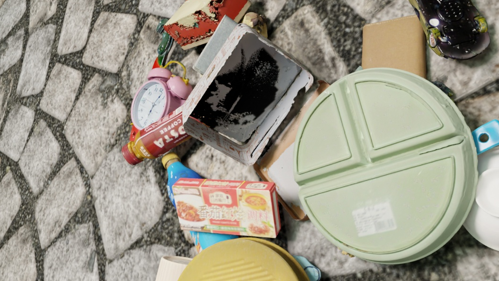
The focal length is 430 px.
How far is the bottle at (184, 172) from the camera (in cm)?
72.1
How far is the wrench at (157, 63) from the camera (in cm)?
90.9
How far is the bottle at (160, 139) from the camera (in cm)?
76.8
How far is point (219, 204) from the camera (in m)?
0.607
